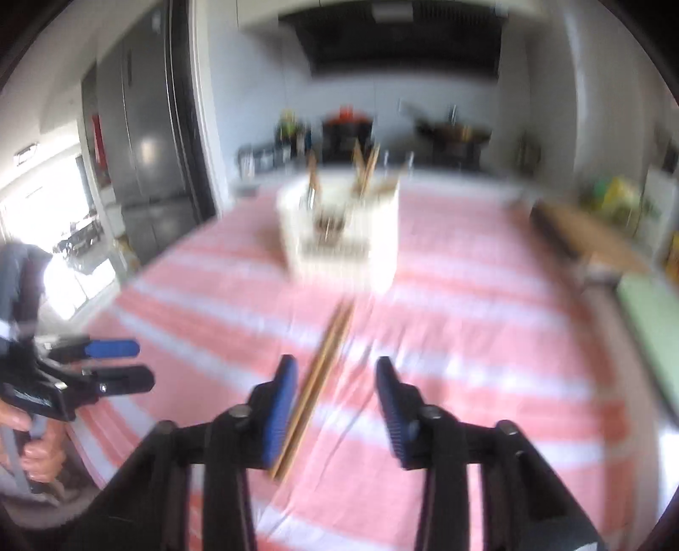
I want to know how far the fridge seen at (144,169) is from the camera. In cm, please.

90.8 cm

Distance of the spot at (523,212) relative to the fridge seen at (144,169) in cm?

154.4 cm

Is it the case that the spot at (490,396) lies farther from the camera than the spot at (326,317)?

No

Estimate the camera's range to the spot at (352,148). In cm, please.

92.8 cm

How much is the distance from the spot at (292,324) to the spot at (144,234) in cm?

143.6 cm

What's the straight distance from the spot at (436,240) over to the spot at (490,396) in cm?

31.4 cm

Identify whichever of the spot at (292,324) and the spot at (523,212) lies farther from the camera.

The spot at (523,212)

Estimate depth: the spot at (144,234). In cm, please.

120.2 cm

